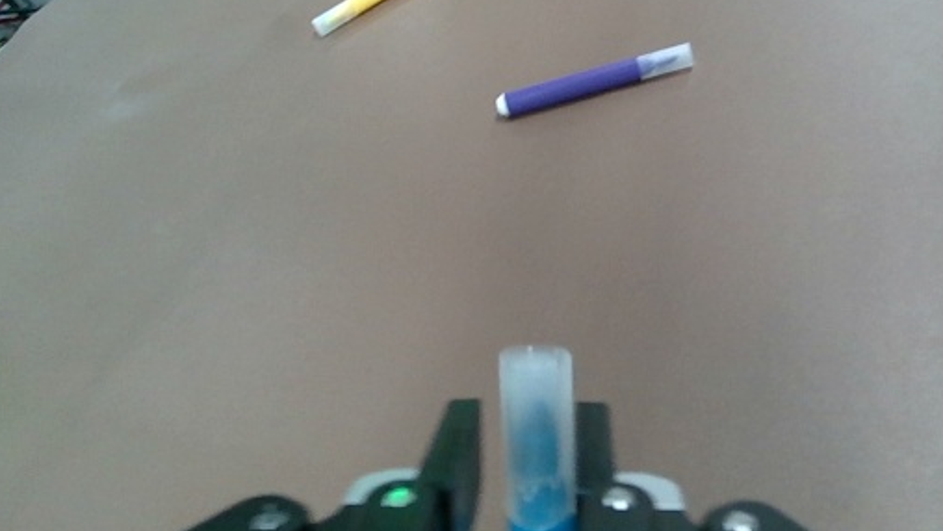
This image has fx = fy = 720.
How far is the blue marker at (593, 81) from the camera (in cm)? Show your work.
True size ≈ 13.3 cm
Edges: (496, 108), (691, 54)
Size in pixels = √((691 - 496)² + (108 - 54)²) = 202 px
Distance from the camera = focal length × true size / size in pixels = 720 × 13.3 / 202 = 47.4 cm
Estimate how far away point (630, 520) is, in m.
0.112
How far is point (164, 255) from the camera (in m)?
0.468
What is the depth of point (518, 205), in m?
0.426
